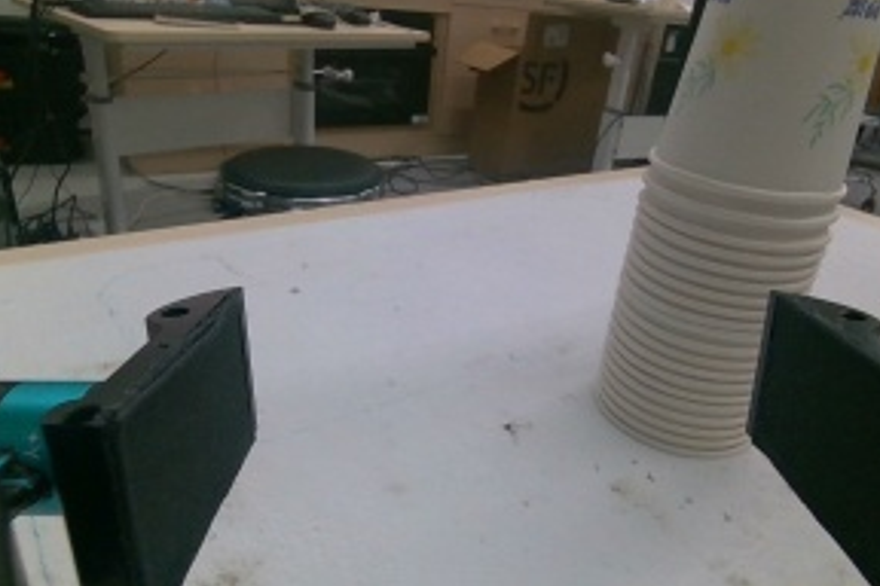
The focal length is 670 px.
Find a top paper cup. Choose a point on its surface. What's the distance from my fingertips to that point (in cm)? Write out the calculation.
Where the fingertips would meet: pixel (499, 363), depth ~ 11.4 cm
Top paper cup: pixel (768, 102), depth ~ 21.5 cm
Ahead = object depth - fingertip depth = 21.5 - 11.4 = 10.1 cm
Right of the fingertips ~ 9.6 cm
Down from the fingertips ~ -7.8 cm
Straight-line distance = sqrt(ahead**2 + right**2 + down**2) = sqrt(10.1**2 + 9.6**2 + (-7.8)**2) = 16.0 cm
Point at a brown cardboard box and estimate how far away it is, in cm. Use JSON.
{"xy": [545, 83], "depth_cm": 258.4}
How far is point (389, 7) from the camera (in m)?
2.615
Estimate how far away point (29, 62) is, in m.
2.243
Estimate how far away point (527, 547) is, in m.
0.222
